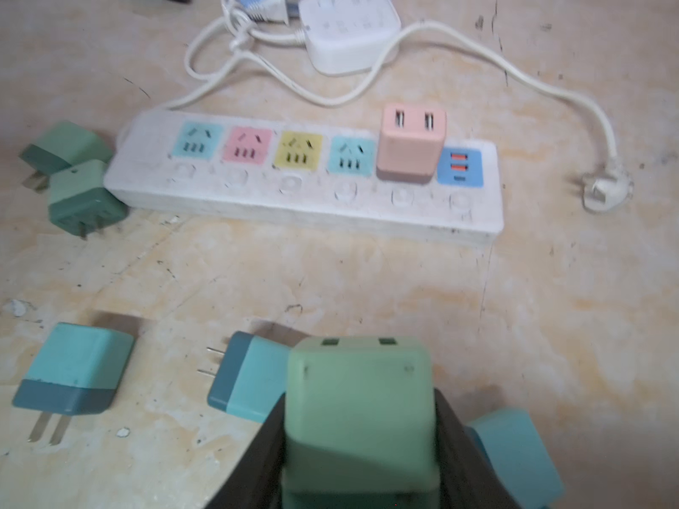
From the camera's viewpoint, is the green plug at [358, 387] closer in than point [119, 18]? (Y/N) Answer: Y
What's the distance to point [629, 333] from the camera position? Answer: 18.8 centimetres
So how far is the green plug at [358, 387] from the white power strip at [251, 205]? Answer: 16.8 centimetres
Which of the white power strip at [251, 205] and the seated pink adapter at [411, 147] is the camera farther from? Answer: The white power strip
